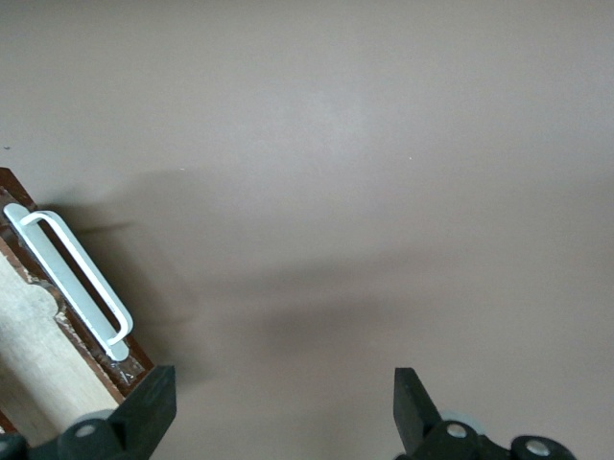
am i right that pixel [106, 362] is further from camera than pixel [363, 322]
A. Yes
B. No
B. No
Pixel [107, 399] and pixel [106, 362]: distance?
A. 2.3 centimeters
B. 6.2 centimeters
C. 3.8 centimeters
B. 6.2 centimeters
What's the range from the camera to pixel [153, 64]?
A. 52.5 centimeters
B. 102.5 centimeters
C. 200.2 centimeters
A. 52.5 centimeters
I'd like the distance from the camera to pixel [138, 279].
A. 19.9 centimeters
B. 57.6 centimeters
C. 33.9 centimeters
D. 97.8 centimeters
B. 57.6 centimeters
